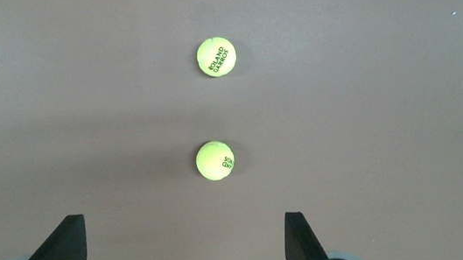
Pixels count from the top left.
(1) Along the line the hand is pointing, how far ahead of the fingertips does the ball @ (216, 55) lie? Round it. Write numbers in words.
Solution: Forty-two centimetres.
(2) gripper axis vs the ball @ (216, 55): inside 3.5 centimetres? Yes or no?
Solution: No.
